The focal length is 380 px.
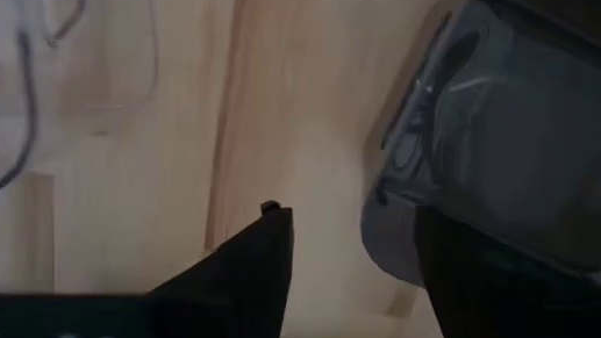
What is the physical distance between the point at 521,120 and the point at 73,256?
11.25 inches

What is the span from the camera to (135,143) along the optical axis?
0.224 meters

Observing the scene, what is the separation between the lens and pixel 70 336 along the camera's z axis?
0.035 m

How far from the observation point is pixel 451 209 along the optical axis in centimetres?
22.4

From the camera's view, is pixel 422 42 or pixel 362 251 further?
pixel 362 251

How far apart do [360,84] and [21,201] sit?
0.215 metres

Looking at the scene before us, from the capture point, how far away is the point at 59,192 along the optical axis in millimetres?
235

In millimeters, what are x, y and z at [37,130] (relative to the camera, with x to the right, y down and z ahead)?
(-151, -22, 224)

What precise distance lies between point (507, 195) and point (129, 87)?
230 millimetres

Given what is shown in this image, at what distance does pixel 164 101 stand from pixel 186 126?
18mm

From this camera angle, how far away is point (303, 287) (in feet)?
0.830

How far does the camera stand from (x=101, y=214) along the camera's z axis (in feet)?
0.783

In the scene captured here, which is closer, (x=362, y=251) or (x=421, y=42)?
(x=421, y=42)

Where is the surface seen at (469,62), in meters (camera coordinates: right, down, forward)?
(0.093, -0.059, 0.200)

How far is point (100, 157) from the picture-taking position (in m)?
0.228

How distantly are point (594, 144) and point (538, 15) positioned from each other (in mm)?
85

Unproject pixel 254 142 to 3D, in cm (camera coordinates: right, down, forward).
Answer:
(-2.7, -1.6, 22.2)

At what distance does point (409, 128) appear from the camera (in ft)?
0.701

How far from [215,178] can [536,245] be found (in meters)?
0.205

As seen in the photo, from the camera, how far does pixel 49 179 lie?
233mm

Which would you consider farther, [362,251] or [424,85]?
[362,251]
